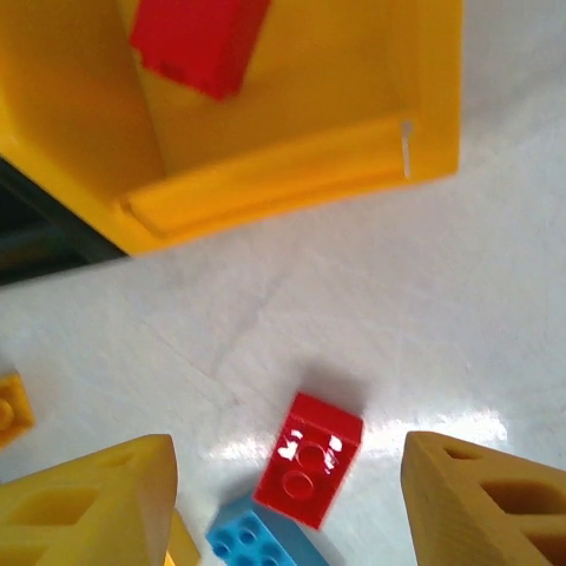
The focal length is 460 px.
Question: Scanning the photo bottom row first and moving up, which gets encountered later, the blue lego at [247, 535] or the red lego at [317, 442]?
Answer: the red lego

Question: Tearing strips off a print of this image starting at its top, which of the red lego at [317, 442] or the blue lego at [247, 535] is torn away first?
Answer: the red lego

